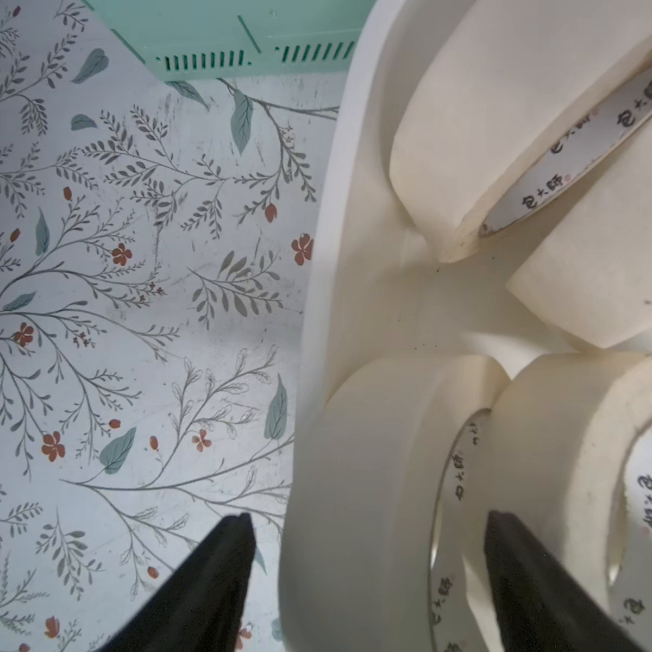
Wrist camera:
- aim check on the on-edge art tape roll seen at [368, 480], tolerance 0.03 metres
Return a boolean.
= True
